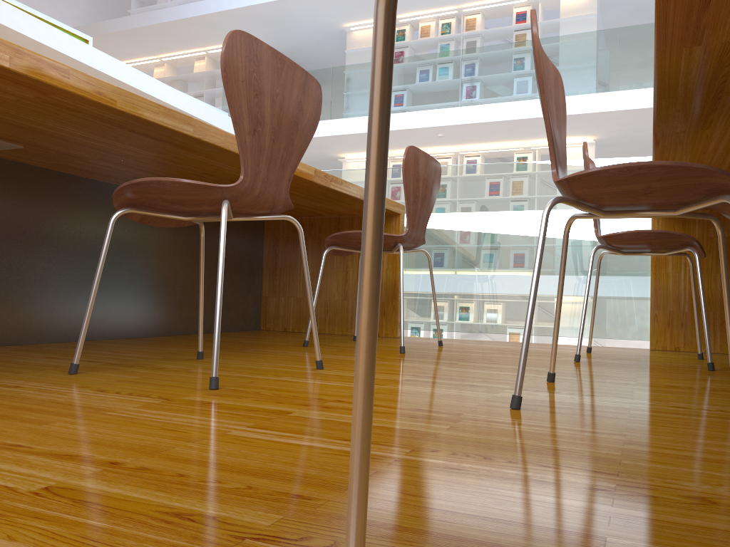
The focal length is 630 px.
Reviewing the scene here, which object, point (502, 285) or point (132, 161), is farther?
point (502, 285)

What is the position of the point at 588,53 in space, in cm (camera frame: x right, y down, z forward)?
(257, -253, 727)

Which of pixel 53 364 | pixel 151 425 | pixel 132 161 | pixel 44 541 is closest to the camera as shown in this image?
pixel 44 541

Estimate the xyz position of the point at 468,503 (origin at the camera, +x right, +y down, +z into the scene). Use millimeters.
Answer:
(89, 200, 549)

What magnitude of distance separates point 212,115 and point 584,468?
8297mm

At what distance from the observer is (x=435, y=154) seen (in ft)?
29.7

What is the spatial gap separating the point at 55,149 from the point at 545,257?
1.95m

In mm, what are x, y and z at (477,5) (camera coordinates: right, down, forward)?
(1575, -3742, 8813)

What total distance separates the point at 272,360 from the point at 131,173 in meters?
0.84

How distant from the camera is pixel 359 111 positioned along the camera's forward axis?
27.7ft

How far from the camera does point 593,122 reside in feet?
24.5

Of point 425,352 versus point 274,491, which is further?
point 425,352

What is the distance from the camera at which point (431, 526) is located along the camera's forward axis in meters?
0.49

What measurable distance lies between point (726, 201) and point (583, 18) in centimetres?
839

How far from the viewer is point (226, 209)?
4.07 ft

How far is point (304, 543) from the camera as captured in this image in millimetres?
450

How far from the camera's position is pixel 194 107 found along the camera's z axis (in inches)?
316

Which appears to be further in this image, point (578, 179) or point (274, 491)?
point (578, 179)

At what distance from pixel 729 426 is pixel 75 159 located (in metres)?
1.76

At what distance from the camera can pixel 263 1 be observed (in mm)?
9031

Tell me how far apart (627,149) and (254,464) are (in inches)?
360

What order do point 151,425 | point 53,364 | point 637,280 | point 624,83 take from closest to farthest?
point 151,425, point 53,364, point 637,280, point 624,83

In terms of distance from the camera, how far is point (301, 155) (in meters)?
1.49
